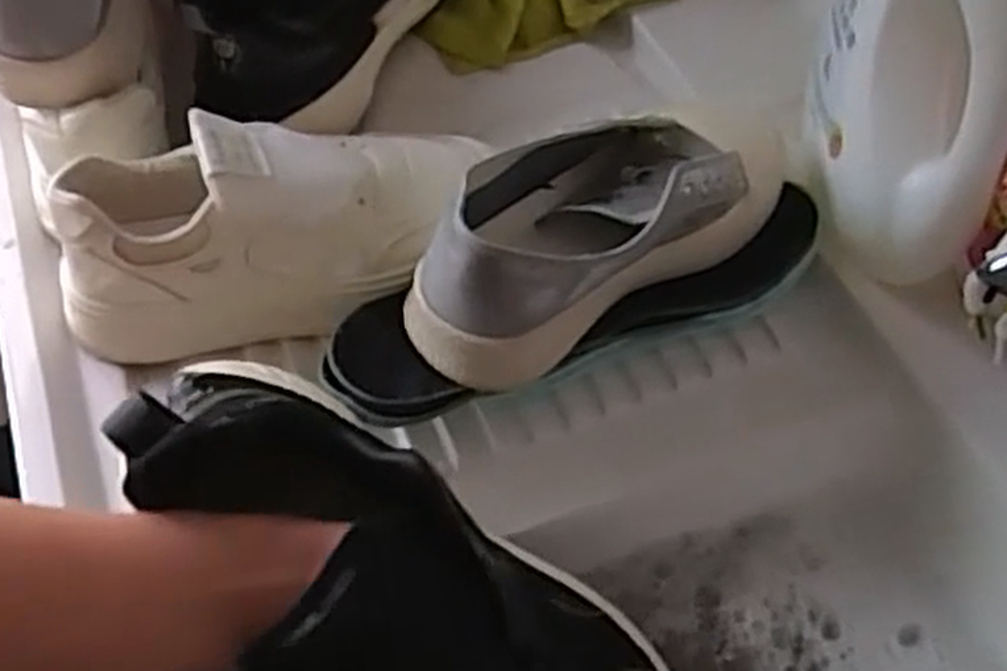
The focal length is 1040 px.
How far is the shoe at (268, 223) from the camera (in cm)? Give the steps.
Opposite edges: (52, 223), (489, 150)
True span across the view: about 24.1 cm
Apparent span = sqrt((489 - 52)^2 + (223 - 150)^2) = 443 px
Depth = focal length * true span / apparent span = 1040 * 24.1 / 443 = 56.6 cm
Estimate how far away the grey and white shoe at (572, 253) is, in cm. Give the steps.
Opposite edges: (417, 353), (765, 134)
True span across the view: about 21.4 cm
Apparent span = sqrt((765 - 417)^2 + (353 - 134)^2) = 411 px
Depth = focal length * true span / apparent span = 1040 * 21.4 / 411 = 54.2 cm
